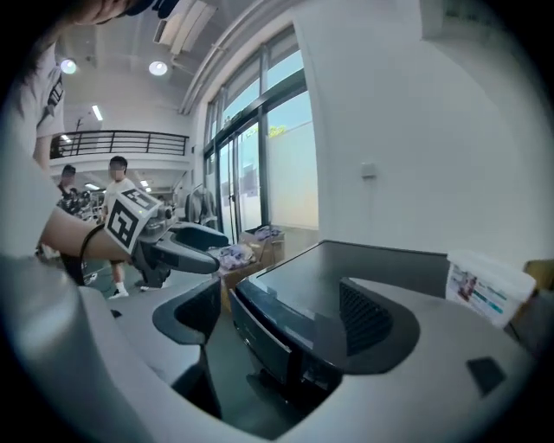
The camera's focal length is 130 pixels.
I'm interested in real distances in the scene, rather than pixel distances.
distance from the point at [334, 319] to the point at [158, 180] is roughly 695.9 cm
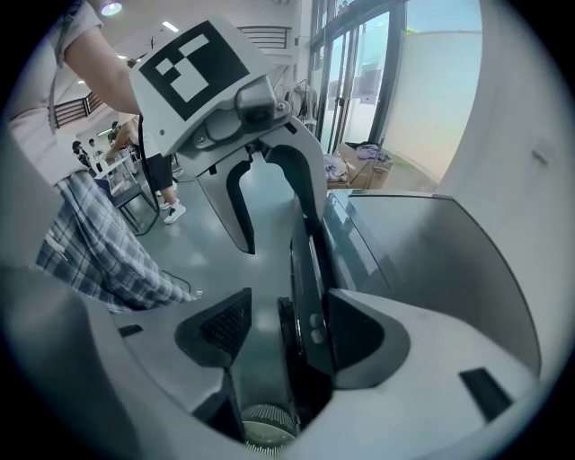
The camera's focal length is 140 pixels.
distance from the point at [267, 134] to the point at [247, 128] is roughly 2.0 cm
